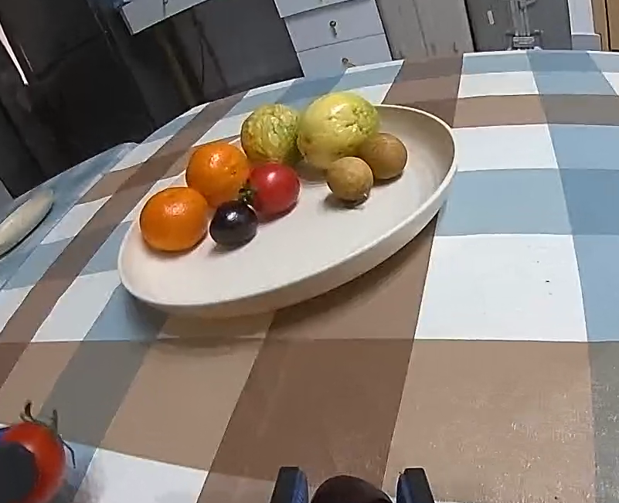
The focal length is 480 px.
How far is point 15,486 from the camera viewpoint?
0.127 m

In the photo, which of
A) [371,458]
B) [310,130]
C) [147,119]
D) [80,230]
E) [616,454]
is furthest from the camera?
[147,119]

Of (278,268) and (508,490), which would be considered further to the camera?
(278,268)

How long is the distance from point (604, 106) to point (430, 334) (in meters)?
0.270

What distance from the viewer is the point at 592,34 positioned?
2062 mm

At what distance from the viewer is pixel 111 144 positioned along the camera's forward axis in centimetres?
255.3

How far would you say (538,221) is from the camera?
22.0cm

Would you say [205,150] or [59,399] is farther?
[205,150]

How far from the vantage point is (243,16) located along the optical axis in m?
2.425

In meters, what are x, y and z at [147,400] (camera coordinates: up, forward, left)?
(-0.067, 0.208, 0.078)

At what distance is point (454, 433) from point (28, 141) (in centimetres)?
329.8

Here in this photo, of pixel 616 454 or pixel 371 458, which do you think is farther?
pixel 371 458

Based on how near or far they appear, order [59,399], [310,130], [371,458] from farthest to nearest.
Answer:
1. [310,130]
2. [59,399]
3. [371,458]

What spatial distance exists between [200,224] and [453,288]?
0.165 meters

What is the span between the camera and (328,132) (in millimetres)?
287

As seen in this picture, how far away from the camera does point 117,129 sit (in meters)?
2.464

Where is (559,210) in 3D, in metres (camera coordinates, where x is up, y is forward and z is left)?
(0.027, 0.223, -0.127)

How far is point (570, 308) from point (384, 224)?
0.109 metres

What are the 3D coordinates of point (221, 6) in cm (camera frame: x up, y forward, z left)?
(141.9, 241.4, 51.0)

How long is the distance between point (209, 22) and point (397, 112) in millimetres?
2600

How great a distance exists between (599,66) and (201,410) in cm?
46.3

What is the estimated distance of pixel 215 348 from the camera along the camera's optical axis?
0.721 ft

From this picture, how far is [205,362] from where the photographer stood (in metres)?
0.215
